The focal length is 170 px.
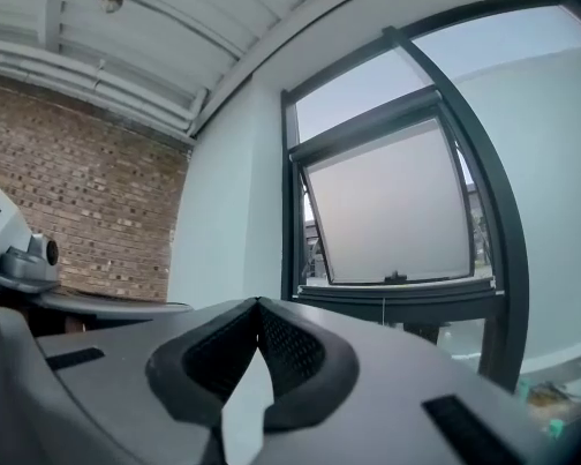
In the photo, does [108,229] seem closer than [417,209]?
No

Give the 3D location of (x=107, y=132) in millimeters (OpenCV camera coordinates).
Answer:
(-1650, -892, 907)

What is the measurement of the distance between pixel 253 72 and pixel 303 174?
1014 millimetres

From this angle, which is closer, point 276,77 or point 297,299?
point 297,299

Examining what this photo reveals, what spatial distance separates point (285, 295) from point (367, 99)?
119.5 cm

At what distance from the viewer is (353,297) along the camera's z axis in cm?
69.9

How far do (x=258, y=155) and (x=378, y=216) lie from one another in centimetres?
72.4

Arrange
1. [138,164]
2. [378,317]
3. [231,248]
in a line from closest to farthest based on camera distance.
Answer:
[378,317], [231,248], [138,164]

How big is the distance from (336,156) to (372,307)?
79.5 centimetres

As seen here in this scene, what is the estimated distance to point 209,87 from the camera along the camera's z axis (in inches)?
50.57

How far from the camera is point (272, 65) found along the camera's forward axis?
3.207ft

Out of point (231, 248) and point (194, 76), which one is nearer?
point (231, 248)

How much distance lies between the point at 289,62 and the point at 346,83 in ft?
1.49

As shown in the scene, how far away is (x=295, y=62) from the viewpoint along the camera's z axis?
964 millimetres

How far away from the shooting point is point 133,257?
3.681ft

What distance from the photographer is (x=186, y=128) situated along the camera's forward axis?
1350 millimetres

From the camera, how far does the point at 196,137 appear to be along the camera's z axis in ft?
5.55

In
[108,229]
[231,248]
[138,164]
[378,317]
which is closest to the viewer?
[378,317]

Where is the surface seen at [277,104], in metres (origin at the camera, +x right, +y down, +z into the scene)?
(-0.070, -0.968, 1.124)

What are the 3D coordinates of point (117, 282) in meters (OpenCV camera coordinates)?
(-1.360, 0.455, 0.987)

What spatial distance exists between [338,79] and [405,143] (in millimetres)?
733

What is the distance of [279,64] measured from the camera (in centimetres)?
96.6

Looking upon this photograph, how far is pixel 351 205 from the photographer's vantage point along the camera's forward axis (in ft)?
3.25
